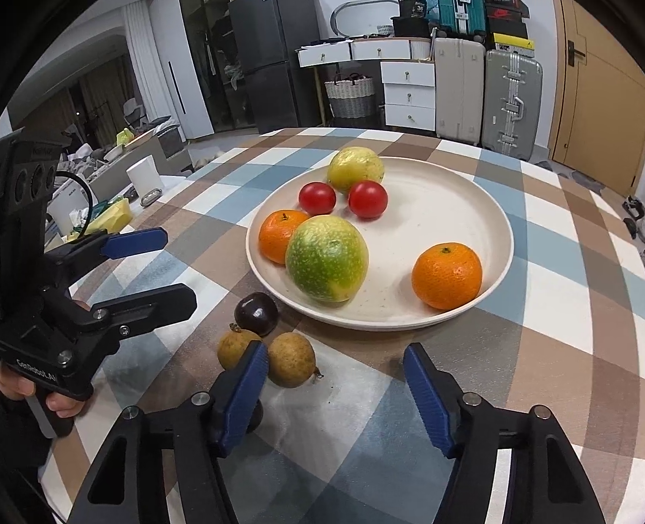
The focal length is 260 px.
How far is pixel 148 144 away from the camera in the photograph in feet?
3.56

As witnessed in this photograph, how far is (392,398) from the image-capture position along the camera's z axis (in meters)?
0.12

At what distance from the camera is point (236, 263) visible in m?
0.22

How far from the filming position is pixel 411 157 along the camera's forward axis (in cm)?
33.9

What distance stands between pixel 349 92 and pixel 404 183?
1.86 meters

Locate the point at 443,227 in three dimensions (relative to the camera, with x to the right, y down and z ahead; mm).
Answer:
(105, -32, 208)

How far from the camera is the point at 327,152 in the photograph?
38.5cm

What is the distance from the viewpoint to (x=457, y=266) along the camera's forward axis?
0.431 feet

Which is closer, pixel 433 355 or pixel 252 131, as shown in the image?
pixel 433 355

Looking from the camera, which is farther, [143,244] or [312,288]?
[143,244]

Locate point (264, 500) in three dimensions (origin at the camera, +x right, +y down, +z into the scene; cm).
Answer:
(-3.2, 12.0, 8.7)

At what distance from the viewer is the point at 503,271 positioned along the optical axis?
131 millimetres

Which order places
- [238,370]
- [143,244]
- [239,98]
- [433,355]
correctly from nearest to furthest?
[238,370]
[433,355]
[143,244]
[239,98]

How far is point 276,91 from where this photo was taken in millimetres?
1917

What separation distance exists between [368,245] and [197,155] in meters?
2.99

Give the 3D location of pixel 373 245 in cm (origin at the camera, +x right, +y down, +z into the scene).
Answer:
(4.1, -1.3, 20.5)

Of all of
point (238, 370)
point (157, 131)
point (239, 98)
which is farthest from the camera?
point (239, 98)

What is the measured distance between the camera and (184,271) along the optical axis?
230 millimetres

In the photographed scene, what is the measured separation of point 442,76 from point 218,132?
2659 millimetres

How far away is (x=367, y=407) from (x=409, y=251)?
12.2cm

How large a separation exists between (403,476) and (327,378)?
7.1 cm

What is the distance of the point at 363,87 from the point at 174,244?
1963mm

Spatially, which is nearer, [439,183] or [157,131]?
[439,183]
